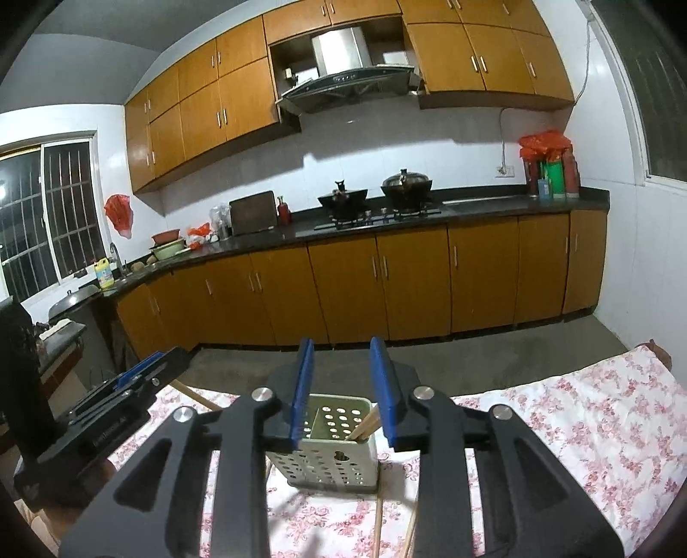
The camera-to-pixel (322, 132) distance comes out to 5.7ft.
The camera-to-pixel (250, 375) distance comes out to 5.1ft.
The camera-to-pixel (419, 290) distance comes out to 4.7ft.
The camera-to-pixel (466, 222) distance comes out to 4.1ft.
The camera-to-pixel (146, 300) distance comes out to 4.8ft.
